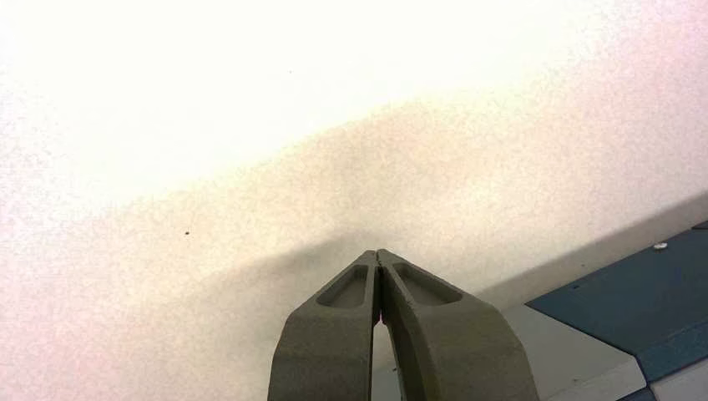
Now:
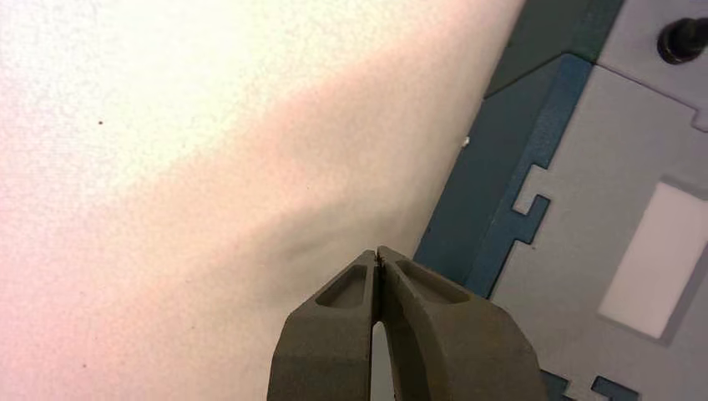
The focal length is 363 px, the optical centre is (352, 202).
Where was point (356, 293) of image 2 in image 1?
on the gripper
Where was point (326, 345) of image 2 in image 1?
on the gripper
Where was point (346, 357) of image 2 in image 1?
on the gripper
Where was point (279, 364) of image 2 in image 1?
on the gripper
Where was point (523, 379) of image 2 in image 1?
on the gripper
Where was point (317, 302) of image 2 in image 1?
on the gripper
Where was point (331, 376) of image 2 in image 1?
on the gripper
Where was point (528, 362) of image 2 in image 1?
on the gripper
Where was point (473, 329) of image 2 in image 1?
on the gripper
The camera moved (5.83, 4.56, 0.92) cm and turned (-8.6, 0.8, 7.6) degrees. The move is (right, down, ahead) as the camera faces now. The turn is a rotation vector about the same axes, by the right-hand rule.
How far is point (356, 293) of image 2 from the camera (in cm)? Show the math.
Same point in image 1: it moves with the camera, so can't triangulate
Depth by eye: about 9.8 cm
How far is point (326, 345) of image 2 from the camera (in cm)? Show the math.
Same point in image 1: it moves with the camera, so can't triangulate
Depth by eye: about 7.3 cm
